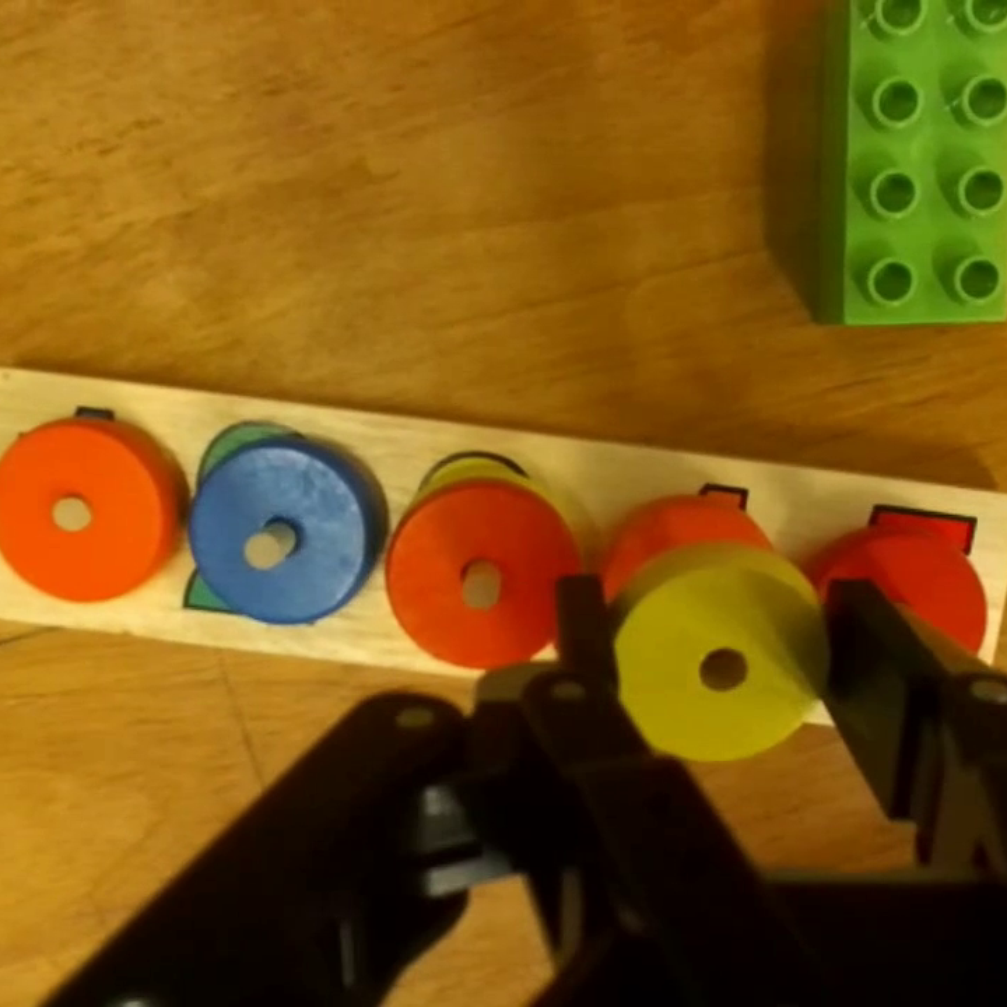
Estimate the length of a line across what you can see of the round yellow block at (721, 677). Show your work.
Actual size ≈ 3.5 cm
Opposite edges: (721, 543), (721, 760)
Size in the image = 760 - 543 = 217 px
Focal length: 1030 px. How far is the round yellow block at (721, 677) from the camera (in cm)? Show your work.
Depth = focal length · actual size / size in the image = 1030 · 3.5 / 217 = 16.6 cm
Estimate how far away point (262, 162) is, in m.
0.214
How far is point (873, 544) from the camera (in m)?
0.208
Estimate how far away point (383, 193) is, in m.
0.214
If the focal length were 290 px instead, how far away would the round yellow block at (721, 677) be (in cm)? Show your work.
Depth = focal length · actual size / size in the image = 290 · 3.5 / 217 = 4.7 cm
